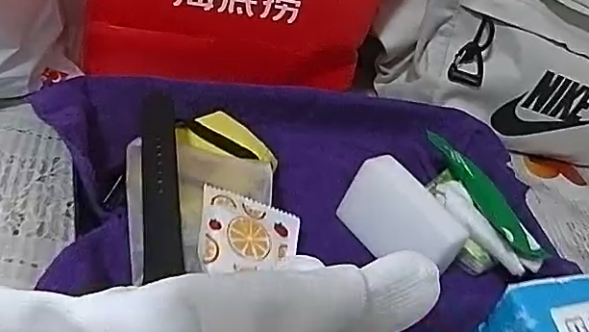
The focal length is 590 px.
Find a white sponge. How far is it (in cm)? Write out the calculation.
Position in the image: (385, 208)
Edges: (369, 251), (428, 192)
Span in the image = sqrt((428 - 369)**2 + (251 - 192)**2) = 83 px
Physical span ~ 5.4 cm
Distance from the camera = focal length * physical span / span in the image = 590 * 5.4 / 83 = 38.4 cm
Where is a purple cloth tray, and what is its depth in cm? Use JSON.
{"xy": [316, 134], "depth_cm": 46.3}
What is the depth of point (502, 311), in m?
0.32
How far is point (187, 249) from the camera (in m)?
0.32
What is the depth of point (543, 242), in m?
0.40
